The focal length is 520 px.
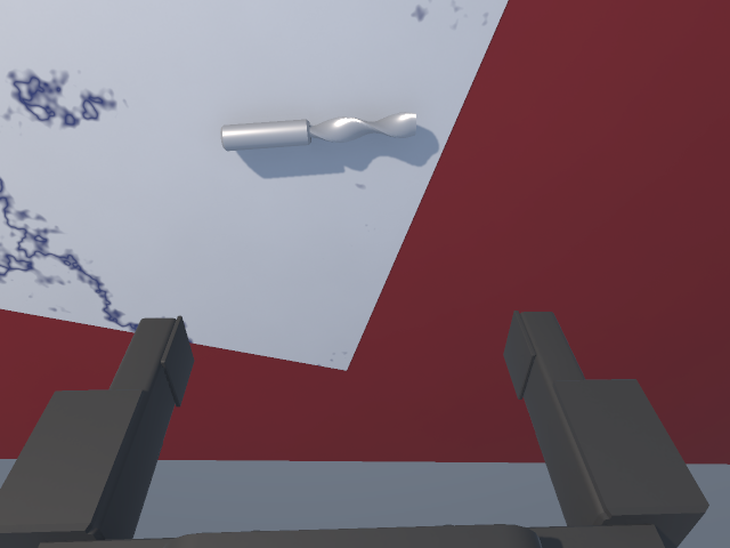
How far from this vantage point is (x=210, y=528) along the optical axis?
5.564ft

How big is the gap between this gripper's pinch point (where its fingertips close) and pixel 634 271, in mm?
192

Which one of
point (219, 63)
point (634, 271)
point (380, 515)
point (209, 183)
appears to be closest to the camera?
point (219, 63)

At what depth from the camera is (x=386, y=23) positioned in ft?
0.638

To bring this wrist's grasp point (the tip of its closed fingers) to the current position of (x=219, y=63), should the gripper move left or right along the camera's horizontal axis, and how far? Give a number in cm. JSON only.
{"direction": "left", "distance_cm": 5.1}

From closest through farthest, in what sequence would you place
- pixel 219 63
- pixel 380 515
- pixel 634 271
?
pixel 219 63, pixel 634 271, pixel 380 515

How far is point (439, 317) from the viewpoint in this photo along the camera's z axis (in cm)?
28.2

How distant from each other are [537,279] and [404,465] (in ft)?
4.702

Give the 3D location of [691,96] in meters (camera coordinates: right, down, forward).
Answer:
(0.140, -0.076, 0.221)

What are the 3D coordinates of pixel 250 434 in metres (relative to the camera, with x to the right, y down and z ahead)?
(-0.073, 0.102, 0.326)

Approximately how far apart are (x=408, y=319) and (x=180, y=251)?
4.82 inches

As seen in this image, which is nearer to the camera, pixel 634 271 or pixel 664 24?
pixel 664 24

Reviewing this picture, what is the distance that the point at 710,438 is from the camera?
1.214ft

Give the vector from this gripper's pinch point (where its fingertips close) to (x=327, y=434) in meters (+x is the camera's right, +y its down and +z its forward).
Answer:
(-0.019, 0.085, 0.179)

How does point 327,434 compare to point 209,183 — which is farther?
point 327,434

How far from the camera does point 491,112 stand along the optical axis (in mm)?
218

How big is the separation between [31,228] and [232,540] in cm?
20.4

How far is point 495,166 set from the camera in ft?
0.762

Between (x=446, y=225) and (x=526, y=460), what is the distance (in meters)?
0.211

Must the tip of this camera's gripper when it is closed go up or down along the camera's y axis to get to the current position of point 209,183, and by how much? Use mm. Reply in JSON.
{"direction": "up", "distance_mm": 58}

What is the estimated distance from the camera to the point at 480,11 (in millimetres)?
195

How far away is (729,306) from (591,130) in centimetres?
15.3

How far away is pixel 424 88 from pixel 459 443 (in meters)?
0.239

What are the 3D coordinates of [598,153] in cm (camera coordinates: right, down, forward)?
(10.5, -5.4, 23.3)

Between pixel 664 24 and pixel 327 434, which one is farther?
pixel 327 434

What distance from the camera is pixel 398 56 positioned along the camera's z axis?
20.2 cm

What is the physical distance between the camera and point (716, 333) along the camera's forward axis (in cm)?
30.7
